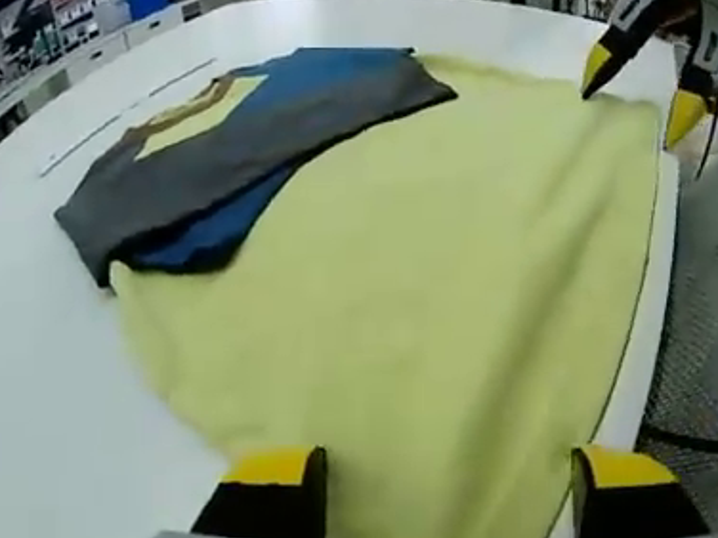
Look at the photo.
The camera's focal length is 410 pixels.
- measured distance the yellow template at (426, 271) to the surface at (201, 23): 100.2 centimeters
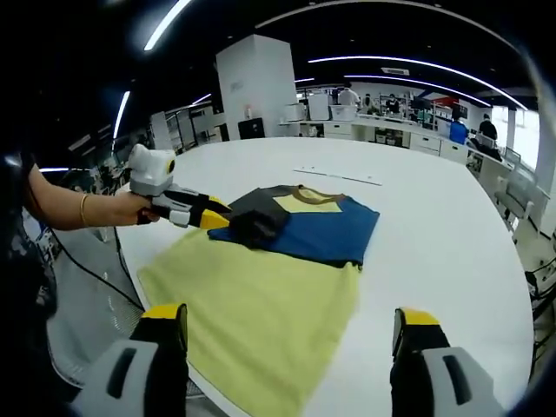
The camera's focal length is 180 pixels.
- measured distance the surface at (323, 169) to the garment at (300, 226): 32.6 centimeters
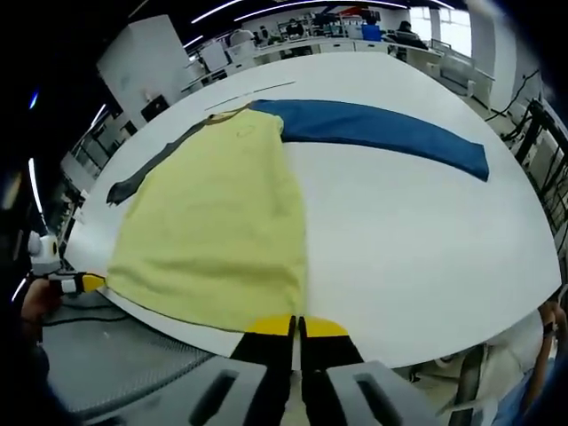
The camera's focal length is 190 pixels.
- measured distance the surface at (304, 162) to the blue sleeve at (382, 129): 12.4 centimeters
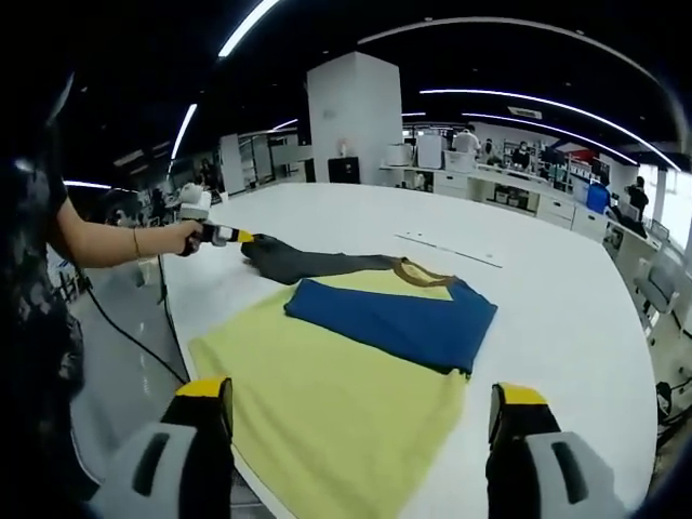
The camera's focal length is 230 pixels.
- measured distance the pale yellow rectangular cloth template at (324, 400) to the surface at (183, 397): 18.6 centimeters
